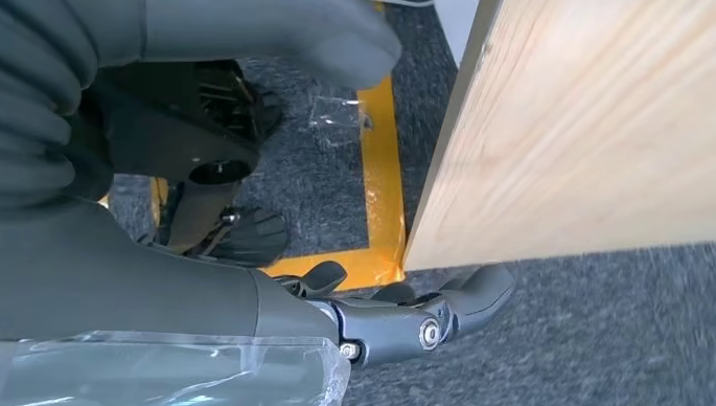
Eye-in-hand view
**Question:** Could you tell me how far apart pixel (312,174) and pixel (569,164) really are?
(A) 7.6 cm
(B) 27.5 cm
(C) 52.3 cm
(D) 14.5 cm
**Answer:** C

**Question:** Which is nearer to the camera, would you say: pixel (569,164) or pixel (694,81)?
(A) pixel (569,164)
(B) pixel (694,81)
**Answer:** B

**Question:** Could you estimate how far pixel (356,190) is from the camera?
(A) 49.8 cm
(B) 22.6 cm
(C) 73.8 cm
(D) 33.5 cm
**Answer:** C

